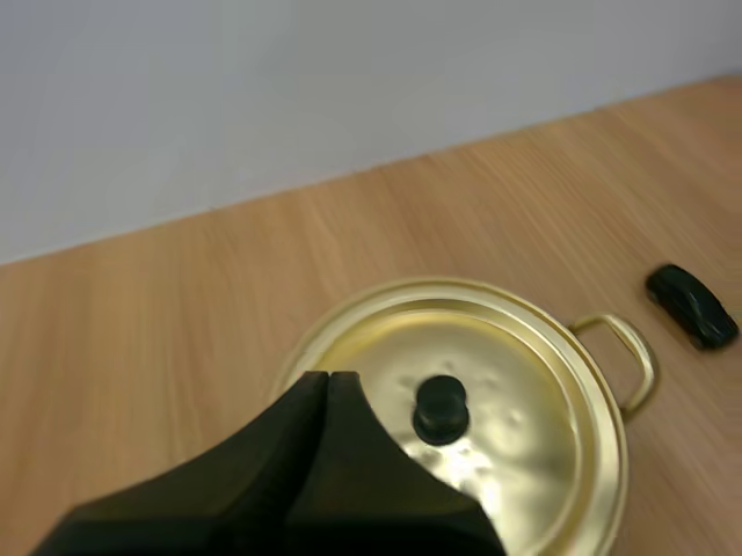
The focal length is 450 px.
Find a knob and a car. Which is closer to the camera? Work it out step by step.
Knob: pixel (441, 408), depth ≈ 21.0 cm
Car: pixel (692, 304), depth ≈ 31.0 cm
Comparison: 21.0 < 31.0
Closer to the camera: knob
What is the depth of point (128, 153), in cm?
36.4
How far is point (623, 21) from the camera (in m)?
0.420
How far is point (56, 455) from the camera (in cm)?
29.7
